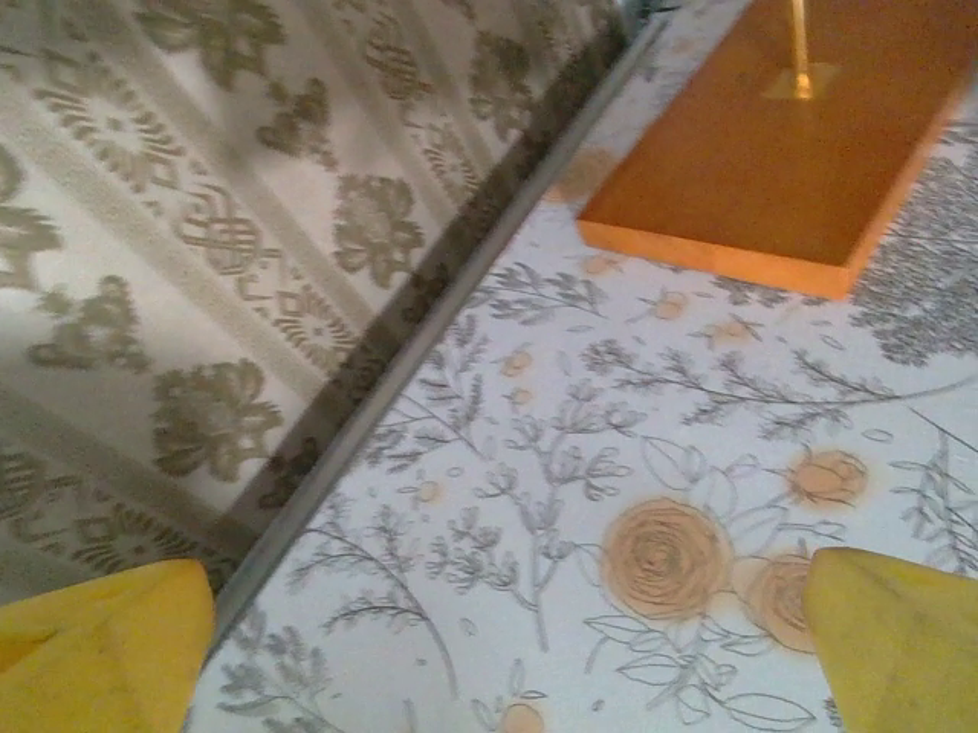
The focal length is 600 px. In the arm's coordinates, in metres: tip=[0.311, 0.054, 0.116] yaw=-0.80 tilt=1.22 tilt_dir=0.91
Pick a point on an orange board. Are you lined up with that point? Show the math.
Orange board: at (795, 153)
Where the gripper would land, going straight down: (642, 719)
Error right in the image ~ 0.105 m
Error up in the image ~ 0.192 m
Image right, in the arm's axes = (cos(yaw), sin(yaw)) = (cos(-0.80), sin(-0.80)) = (0.697, -0.717)
Image up, in the arm's axes = (-sin(yaw), cos(yaw)) = (0.717, 0.697)
Move = error right * image right + error up * image up = 0.105 * (0.697, -0.717) + 0.192 * (0.717, 0.697) = (0.211, 0.059) m
Goal = tip + move = (0.311, 0.054) + (0.211, 0.059) = (0.522, 0.113) m
Distance to move = sqrt(0.211**2 + 0.059**2) = 0.219 m
Lined up (within 0.02 m)? 0.219 >= 0.02, so no
